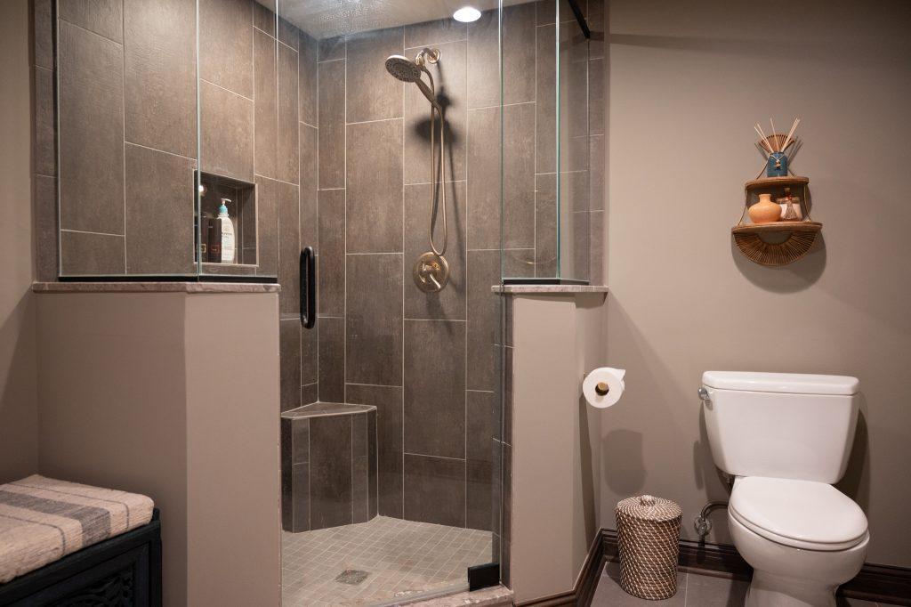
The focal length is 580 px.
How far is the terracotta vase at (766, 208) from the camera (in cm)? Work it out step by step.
Opposite edges: (748, 209), (782, 209)
Actual size: about 12.7 cm
Size in the image = 782 - 748 = 34 px
Depth = focal length * actual size / size in the image = 580 * 12.7 / 34 = 216.6 cm
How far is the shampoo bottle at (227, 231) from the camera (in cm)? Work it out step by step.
Opposite edges: (225, 198), (229, 264)
Actual size: about 17.6 cm
Size in the image = sqrt((229 - 225)^2 + (264 - 198)^2) = 66 px
Depth = focal length * actual size / size in the image = 580 * 17.6 / 66 = 154.7 cm
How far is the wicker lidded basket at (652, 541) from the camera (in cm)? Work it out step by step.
Opposite edges: (648, 494), (648, 600)
Actual size: about 39.4 cm
Size in the image = 600 - 494 = 106 px
Depth = focal length * actual size / size in the image = 580 * 39.4 / 106 = 215.6 cm
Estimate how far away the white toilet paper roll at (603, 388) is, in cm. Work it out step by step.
Opposite edges: (581, 387), (625, 387)
Actual size: about 15.4 cm
Size in the image = 625 - 581 = 44 px
Depth = focal length * actual size / size in the image = 580 * 15.4 / 44 = 203.0 cm
